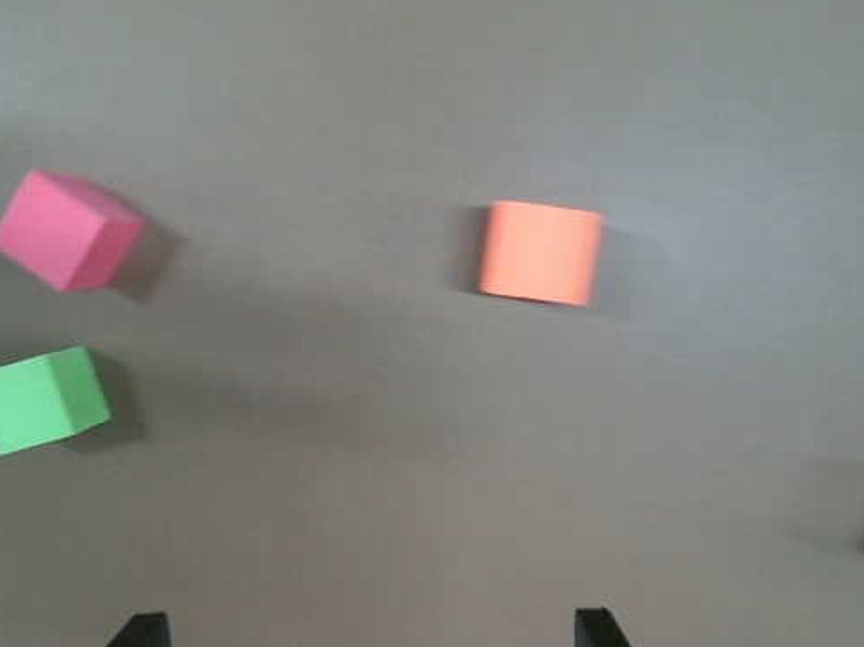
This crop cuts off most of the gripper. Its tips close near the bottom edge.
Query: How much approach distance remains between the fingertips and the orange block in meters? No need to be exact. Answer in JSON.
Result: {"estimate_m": 0.29}
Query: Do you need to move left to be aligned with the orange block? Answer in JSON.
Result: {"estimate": false}
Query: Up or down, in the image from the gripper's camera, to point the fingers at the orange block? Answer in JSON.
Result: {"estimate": "up"}
